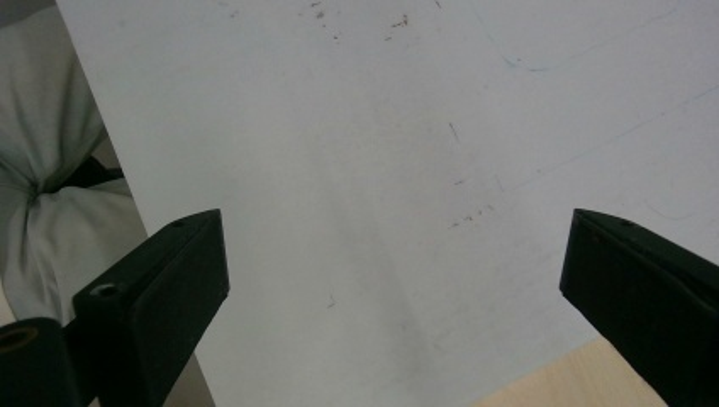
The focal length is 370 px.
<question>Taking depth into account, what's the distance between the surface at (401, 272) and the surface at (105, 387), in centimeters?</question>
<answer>I get 22.0 cm.</answer>
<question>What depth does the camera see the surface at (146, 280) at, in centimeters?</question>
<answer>Maybe 6.5 cm.</answer>
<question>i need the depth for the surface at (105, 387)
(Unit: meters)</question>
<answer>Close to 0.062 m.</answer>
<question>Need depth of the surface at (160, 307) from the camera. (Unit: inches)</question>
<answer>I'd estimate 2.6 in.</answer>
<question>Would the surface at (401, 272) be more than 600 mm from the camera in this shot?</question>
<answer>No.</answer>
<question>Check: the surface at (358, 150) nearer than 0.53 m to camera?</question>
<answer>Yes.</answer>
